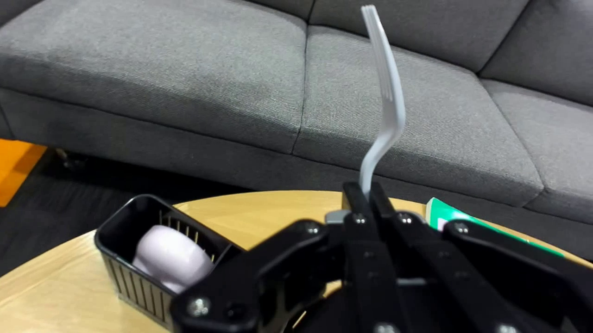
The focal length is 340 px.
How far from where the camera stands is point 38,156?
3.575 feet

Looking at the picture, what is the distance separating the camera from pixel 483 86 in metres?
1.29

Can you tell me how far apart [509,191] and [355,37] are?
2.373 feet

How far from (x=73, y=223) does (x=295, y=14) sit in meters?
0.99

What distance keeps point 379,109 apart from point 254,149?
0.36 m

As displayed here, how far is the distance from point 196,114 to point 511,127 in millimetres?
982

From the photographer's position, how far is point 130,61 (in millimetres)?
778

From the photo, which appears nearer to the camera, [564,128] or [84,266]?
[84,266]

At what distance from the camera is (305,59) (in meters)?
1.05

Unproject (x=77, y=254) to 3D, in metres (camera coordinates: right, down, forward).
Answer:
(-0.241, 0.095, 0.370)

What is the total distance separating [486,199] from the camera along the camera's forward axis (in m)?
1.00

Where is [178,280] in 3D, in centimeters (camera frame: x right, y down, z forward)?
(-11.0, 10.3, 30.9)

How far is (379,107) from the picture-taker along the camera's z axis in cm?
95.6

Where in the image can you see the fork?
(395, 113)

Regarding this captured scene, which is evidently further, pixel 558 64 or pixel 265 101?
pixel 558 64

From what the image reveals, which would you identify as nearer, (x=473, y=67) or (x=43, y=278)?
(x=43, y=278)

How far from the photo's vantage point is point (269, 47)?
1.00 metres

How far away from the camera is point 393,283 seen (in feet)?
0.29
